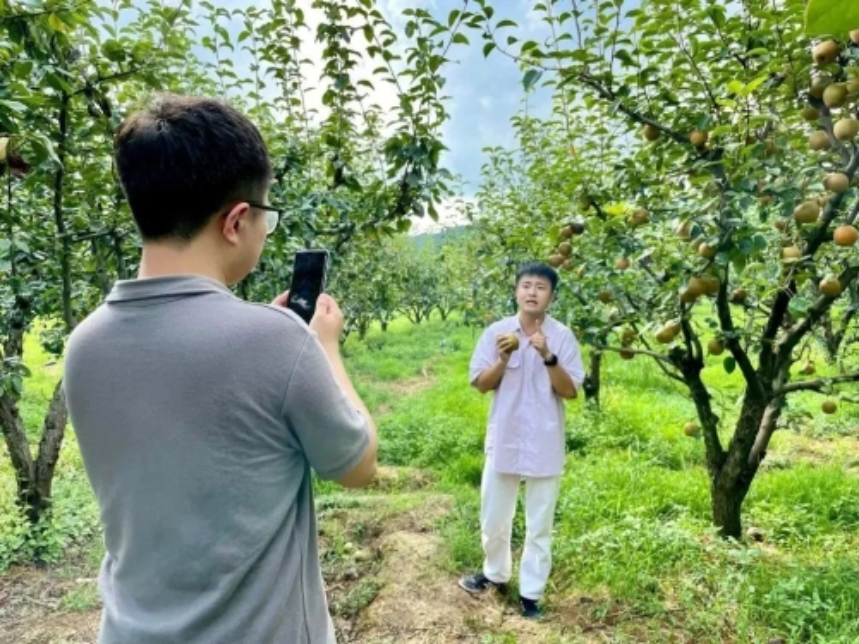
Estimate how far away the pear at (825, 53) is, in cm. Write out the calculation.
Endpoints: (811, 51), (840, 51)
True size ≈ 8.1 cm
Apparent size = 840 - 811 = 29 px
Focal length ≈ 630 px
Distance = focal length * true size / apparent size = 630 * 8.1 / 29 = 176.0 cm
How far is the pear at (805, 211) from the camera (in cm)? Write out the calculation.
Endpoints: (793, 211), (820, 211)
True size ≈ 8.0 cm
Apparent size = 820 - 793 = 27 px
Distance = focal length * true size / apparent size = 630 * 8.0 / 27 = 186.7 cm
